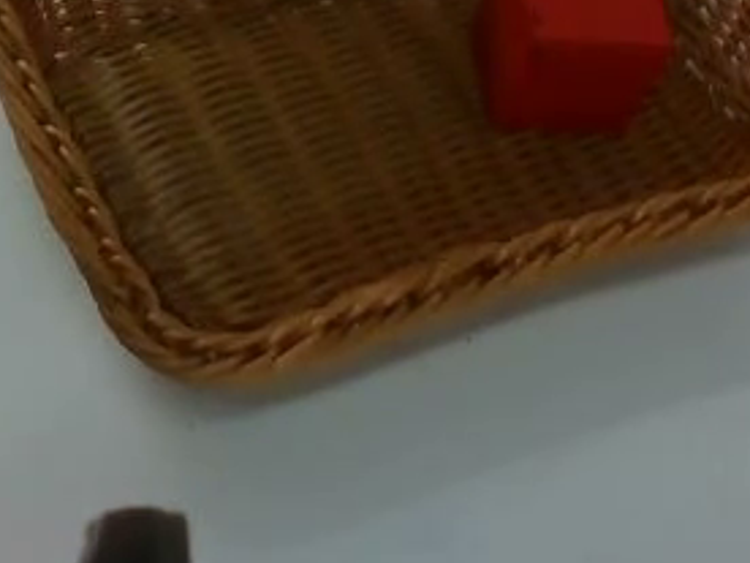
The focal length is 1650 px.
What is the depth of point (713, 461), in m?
0.541
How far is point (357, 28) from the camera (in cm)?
61.4
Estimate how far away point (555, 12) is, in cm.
55.5
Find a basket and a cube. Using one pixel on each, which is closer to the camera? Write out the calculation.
Basket: at (91, 213), depth ≈ 49.6 cm
Cube: at (577, 28), depth ≈ 55.2 cm
Comparison: 49.6 < 55.2
Closer to the camera: basket
